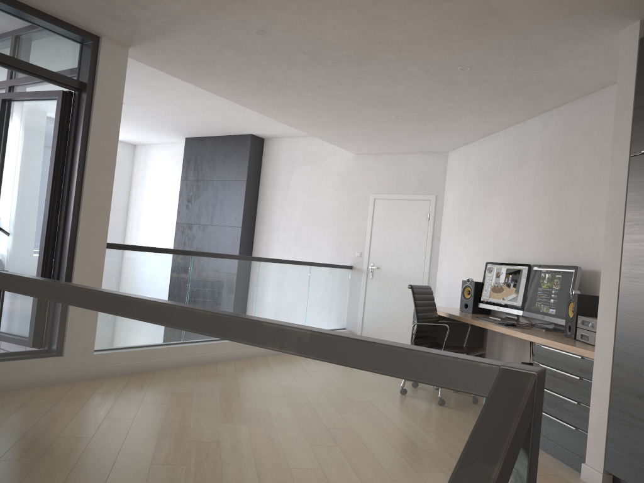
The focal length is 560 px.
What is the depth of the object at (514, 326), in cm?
457.6
